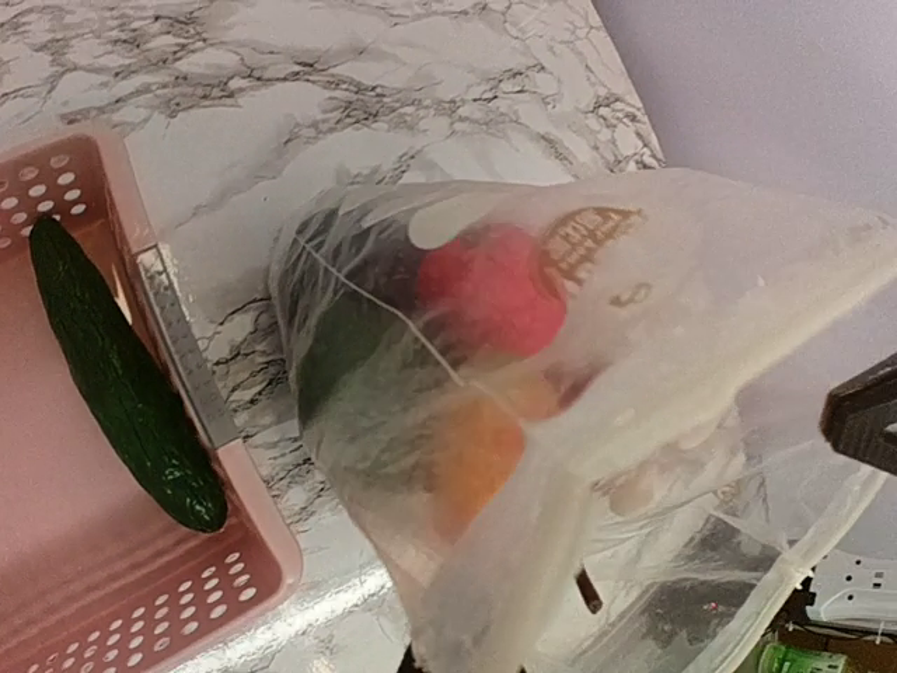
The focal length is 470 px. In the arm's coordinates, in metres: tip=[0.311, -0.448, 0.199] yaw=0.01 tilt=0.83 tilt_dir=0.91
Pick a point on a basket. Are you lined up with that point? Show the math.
Basket: at (114, 589)
Going straight down, the gripper lands at: (279, 496)
Error right in the picture ≈ -0.097 m
Error up in the picture ≈ -0.053 m
Picture right, in the arm's axes = (cos(yaw), sin(yaw)) = (cos(0.01), sin(0.01)) = (1.000, 0.010)
Picture up, in the arm's axes = (-sin(yaw), cos(yaw)) = (-0.010, 1.000)
Move = error right × picture right + error up × picture up = -0.097 × (1.000, 0.010) + (-0.053) × (-0.010, 1.000) = (-0.096, -0.054) m
Target = tip + move = (0.311, -0.448) + (-0.096, -0.054) = (0.215, -0.502) m
Length of the move = √((-0.096)² + (-0.054)²) = 0.110 m
Lined up (within 0.02 m)? 0.110 ≥ 0.02, so no
